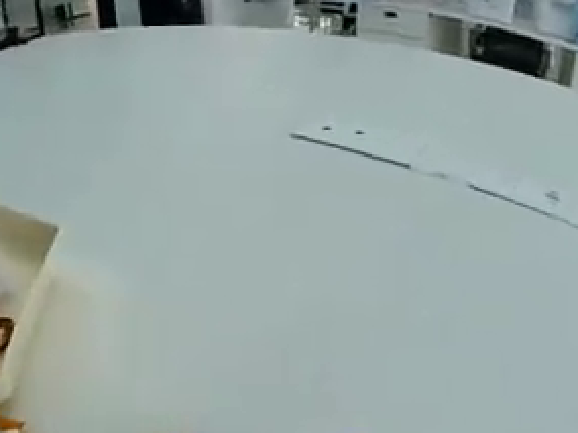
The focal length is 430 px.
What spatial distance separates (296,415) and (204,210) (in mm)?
177

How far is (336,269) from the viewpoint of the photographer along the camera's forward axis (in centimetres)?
25.5

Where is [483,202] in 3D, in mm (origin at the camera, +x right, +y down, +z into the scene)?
(157, -14, 324)

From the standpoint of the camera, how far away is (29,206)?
1.053 ft

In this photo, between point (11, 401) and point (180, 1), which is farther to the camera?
point (180, 1)

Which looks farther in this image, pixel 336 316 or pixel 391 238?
pixel 391 238

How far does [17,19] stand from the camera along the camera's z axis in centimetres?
500.7

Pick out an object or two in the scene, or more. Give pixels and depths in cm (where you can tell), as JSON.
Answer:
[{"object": "cream hexagonal tray", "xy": [21, 293]}, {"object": "white table", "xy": [479, 348], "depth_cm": 20.1}]

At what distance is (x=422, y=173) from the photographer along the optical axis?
362 mm

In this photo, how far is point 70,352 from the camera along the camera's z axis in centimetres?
19.5

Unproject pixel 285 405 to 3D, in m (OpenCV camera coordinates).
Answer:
(-0.001, 0.083, 0.176)

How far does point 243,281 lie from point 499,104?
502 mm

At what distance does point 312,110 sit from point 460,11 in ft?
6.66

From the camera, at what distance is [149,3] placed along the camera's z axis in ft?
8.07

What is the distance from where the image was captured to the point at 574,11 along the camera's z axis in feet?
5.36

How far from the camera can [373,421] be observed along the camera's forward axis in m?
0.17

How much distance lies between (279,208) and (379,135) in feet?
0.57

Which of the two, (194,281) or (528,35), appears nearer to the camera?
(194,281)
